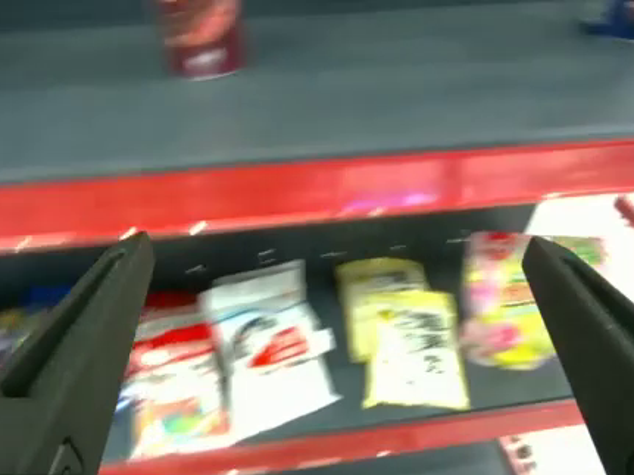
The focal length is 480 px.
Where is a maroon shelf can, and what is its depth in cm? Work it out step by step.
Pixel: (202, 33)
Edge pixels: (164, 39), (241, 39)
Apparent size = 241 − 164 = 77 px
Actual size ≈ 6.8 cm
Depth = focal length × actual size ÷ apparent size = 480 × 6.8 ÷ 77 = 42.4 cm
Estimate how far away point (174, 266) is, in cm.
76.5
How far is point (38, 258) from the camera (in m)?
0.719
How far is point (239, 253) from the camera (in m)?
0.767
